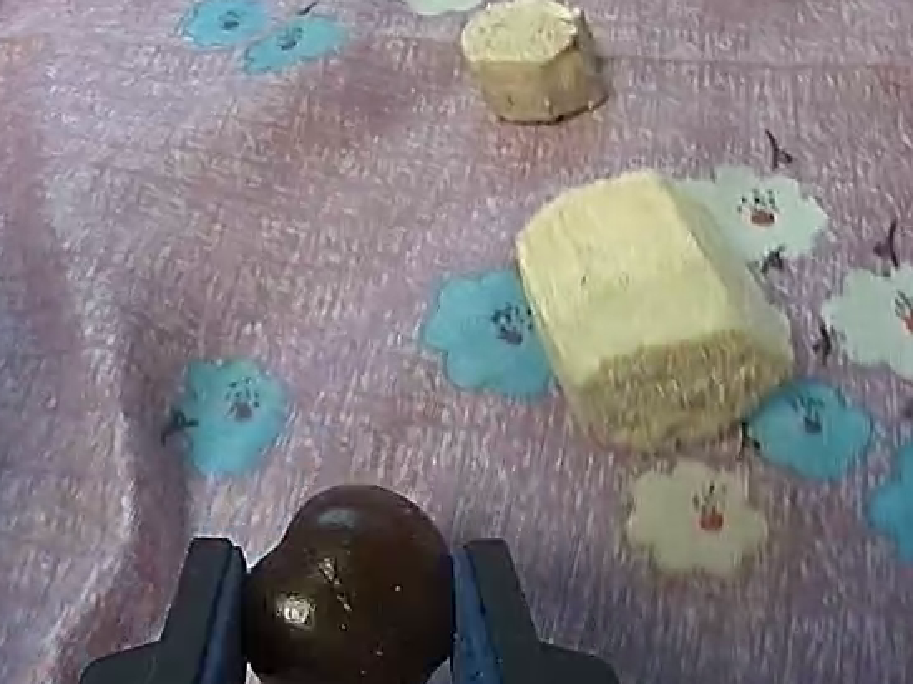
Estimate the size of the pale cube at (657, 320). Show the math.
Physical size: about 4.1 cm
Edge pixels: (592, 181), (712, 438)
Apparent size = sqrt((712 - 592)^2 + (438 - 181)^2) = 284 px
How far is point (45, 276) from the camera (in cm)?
19.7
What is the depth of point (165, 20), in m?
0.24
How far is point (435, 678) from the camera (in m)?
0.13
